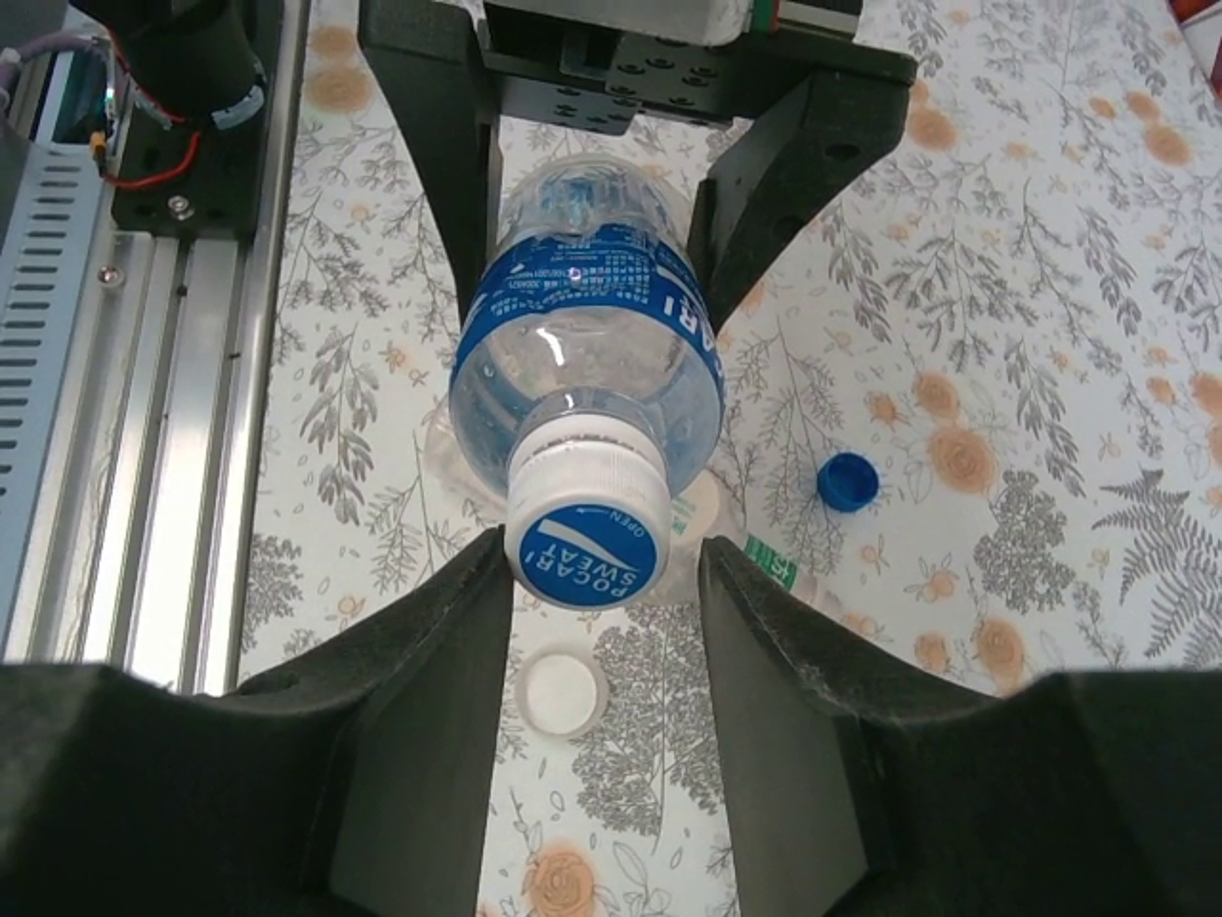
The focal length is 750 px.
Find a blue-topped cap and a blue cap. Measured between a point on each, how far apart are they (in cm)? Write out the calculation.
Blue-topped cap: at (583, 541), depth ≈ 12.8 cm
Blue cap: at (844, 480), depth ≈ 40.8 cm
Offset across the image ≈ 13.1 cm
Depth offset = 40.8 - 12.8 = 28.0 cm
Distance = √(offset across the image² + depth offset²) = √(13.1² + 28.0²) = 30.9 cm
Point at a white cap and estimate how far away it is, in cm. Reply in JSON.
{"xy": [558, 690], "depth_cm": 34.4}
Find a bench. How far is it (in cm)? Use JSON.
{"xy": [1070, 230], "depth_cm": 52.2}
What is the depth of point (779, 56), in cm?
14.8
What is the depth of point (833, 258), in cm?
47.4
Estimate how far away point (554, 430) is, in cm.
13.8
